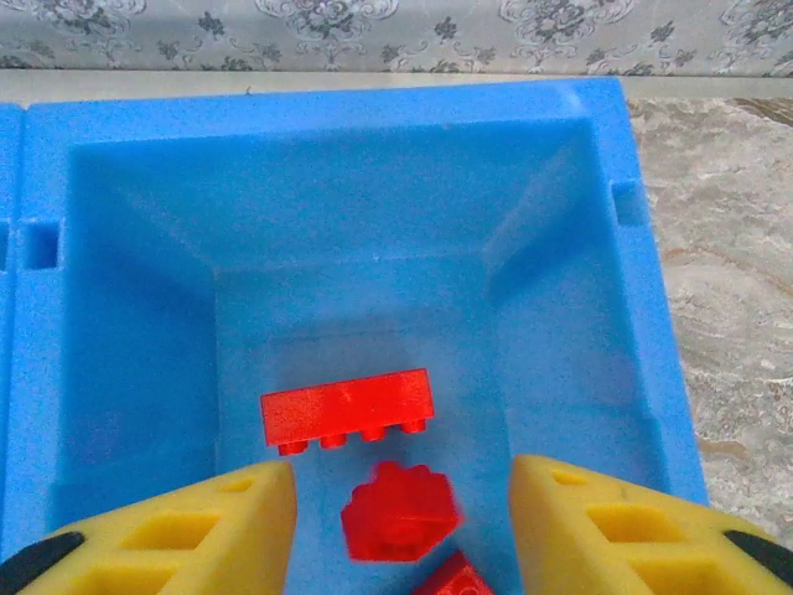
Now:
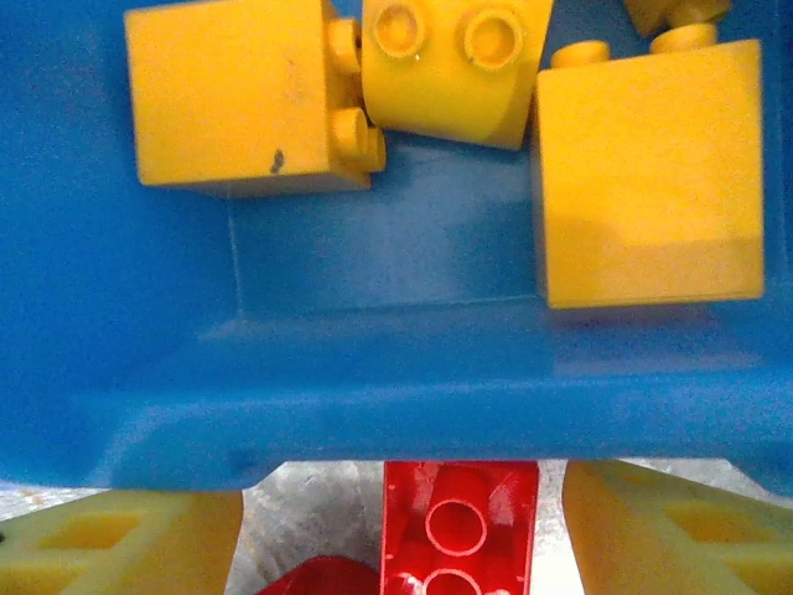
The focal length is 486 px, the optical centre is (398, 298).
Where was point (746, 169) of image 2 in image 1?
out of view
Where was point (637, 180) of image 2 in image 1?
out of view
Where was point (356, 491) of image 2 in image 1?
out of view
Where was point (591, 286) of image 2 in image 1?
out of view
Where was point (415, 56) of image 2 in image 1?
out of view
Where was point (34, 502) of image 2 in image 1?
out of view
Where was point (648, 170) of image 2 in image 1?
out of view
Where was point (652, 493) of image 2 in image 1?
on the gripper
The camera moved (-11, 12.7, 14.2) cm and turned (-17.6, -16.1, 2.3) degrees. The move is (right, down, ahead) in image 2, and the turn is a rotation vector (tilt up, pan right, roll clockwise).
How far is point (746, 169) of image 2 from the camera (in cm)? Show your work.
Same point in image 1: out of view, so can't triangulate
Depth: about 7.1 cm
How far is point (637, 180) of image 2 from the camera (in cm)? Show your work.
Same point in image 1: out of view, so can't triangulate
Depth: about 7.5 cm
